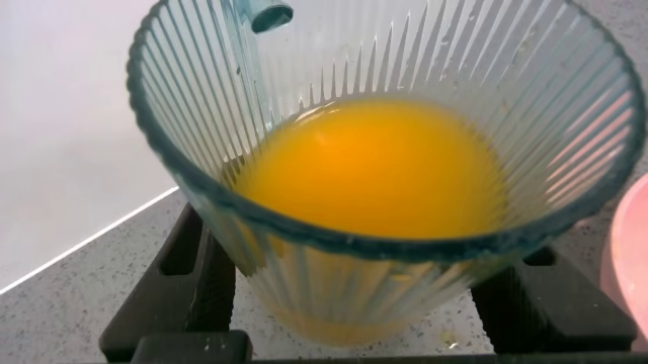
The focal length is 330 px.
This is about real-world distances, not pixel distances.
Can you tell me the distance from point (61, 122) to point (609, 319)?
32.7 centimetres

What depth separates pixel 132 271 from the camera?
287mm

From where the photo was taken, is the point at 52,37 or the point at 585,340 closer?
the point at 585,340

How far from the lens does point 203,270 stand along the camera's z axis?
0.07 meters

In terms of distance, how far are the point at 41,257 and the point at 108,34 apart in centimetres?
22.6

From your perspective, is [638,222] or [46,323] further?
[46,323]

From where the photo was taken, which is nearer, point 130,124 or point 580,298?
point 580,298

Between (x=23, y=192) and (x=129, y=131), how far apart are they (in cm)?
9.7

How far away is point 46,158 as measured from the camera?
261 mm

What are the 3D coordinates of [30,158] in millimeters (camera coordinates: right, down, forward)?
(-227, -18, 256)

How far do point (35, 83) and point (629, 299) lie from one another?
356 millimetres

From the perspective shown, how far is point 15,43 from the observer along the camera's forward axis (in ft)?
0.70

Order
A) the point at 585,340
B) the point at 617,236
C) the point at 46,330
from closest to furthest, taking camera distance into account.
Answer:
the point at 585,340 → the point at 617,236 → the point at 46,330

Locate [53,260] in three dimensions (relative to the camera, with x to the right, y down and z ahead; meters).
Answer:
(-0.260, 0.078, 0.318)

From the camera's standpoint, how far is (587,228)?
0.21 m

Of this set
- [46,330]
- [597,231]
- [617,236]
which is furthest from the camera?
[46,330]

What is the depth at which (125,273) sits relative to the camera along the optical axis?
11.35 inches

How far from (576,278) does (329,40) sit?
0.314 feet

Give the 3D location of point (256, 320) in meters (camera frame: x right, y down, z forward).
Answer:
(-0.043, 0.099, 0.232)

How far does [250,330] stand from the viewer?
0.23 m

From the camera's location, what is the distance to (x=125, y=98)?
0.867 ft

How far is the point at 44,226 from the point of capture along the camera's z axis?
295 millimetres

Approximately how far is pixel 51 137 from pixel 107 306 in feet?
0.48
